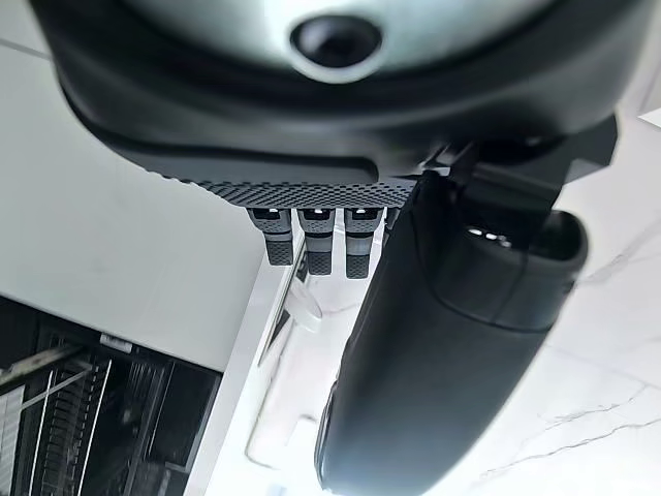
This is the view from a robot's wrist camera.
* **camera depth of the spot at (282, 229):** 16.7 centimetres
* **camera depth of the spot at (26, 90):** 47.2 centimetres
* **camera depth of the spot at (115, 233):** 51.1 centimetres
